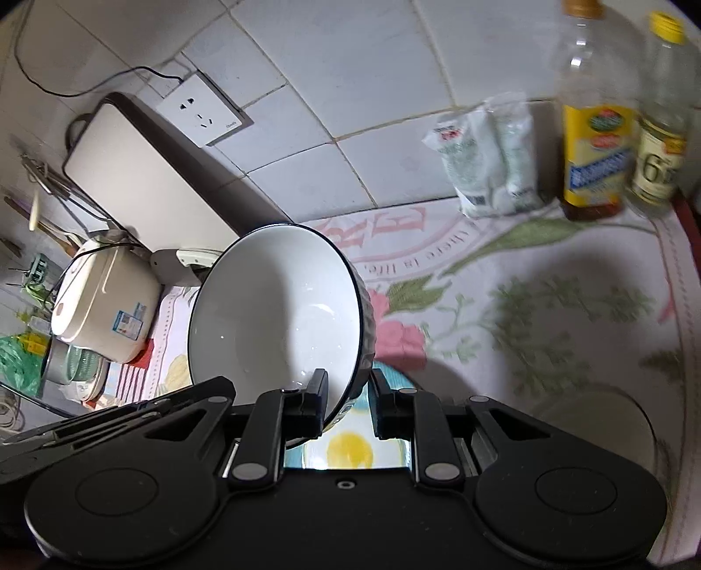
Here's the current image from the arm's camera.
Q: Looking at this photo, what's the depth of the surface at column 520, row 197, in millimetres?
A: 307
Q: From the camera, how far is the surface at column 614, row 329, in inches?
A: 9.5
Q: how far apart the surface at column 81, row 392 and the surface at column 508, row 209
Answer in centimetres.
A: 109.9
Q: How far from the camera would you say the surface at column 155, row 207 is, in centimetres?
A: 45.4
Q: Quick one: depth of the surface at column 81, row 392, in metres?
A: 0.703
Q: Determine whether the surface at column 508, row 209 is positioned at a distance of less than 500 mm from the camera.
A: Yep.
